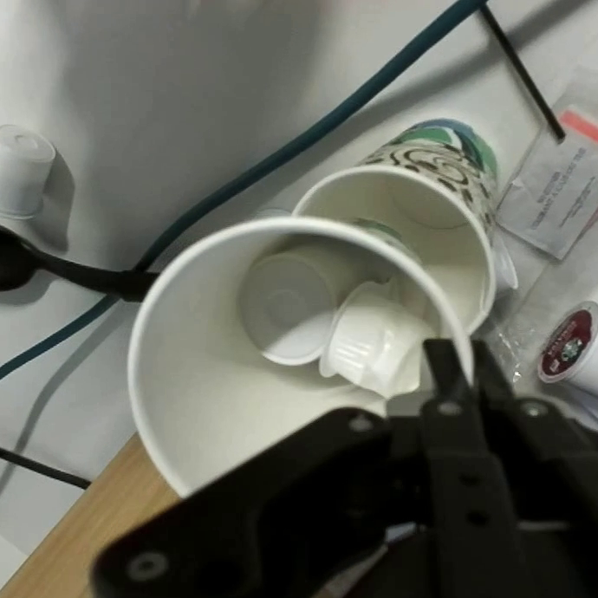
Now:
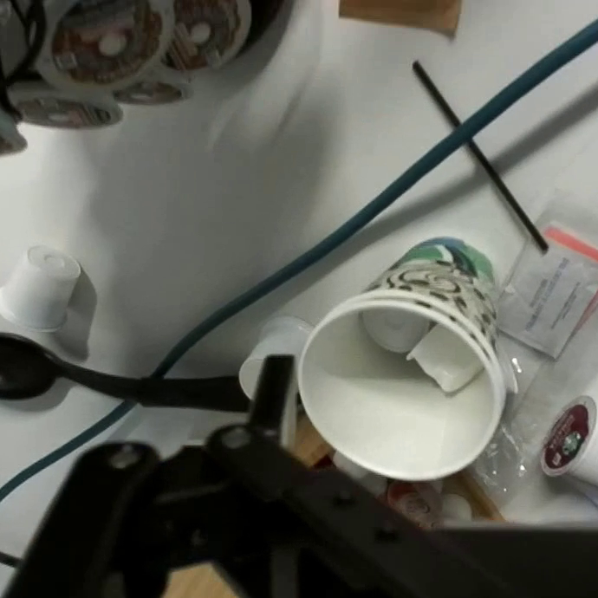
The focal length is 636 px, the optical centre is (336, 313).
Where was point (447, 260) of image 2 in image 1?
[456, 146]
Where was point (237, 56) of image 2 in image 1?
out of view
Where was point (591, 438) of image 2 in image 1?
[592, 346]
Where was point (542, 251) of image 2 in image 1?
[558, 140]
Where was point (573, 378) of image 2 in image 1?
[578, 281]
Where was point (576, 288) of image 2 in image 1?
[591, 182]
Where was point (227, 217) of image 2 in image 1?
[212, 95]
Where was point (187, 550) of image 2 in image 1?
on the gripper
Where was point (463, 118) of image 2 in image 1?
out of view
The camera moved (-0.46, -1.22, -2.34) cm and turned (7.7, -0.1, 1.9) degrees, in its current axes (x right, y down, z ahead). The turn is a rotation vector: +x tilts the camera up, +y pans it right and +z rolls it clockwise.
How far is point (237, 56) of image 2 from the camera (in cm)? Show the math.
In image 1: out of view, so can't triangulate
Depth ~ 35.3 cm
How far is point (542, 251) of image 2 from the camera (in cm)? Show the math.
In image 1: (558, 140)
Lens distortion: small
Corrected for the turn = (558, 140) rotated by (-7.7, 0.1, -1.9) degrees = (549, 222)
Shift in y = 222 - 251 = -29 px
Pixels from centre = 222 - 313 = -91 px
Depth = (focal length * move down - pixels from centre * move ahead) / shift = (636 * (-1.22) - (-91) * (-2.34)) / (-29) = (-775.92 - 212.94) / (-29) = -988.86 / (-29) = 34.1 cm
